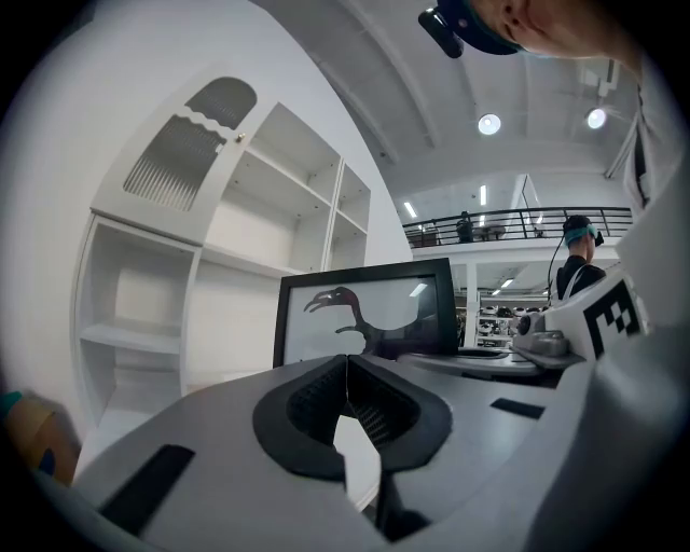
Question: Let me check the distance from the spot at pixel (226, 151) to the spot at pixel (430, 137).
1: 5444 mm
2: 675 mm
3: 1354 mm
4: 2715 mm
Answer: 1

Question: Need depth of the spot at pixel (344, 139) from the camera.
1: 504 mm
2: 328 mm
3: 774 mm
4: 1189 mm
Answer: 4

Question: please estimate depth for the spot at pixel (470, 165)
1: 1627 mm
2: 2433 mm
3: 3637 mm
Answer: 3

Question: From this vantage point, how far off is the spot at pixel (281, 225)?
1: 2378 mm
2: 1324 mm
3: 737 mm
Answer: 3

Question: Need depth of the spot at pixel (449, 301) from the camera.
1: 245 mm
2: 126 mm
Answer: 2

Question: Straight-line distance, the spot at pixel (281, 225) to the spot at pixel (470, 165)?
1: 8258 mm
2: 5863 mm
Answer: 2

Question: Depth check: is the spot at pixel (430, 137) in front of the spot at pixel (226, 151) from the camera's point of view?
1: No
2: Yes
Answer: 1

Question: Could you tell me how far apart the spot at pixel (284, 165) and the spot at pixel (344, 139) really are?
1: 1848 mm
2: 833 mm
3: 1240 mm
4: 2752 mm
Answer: 2

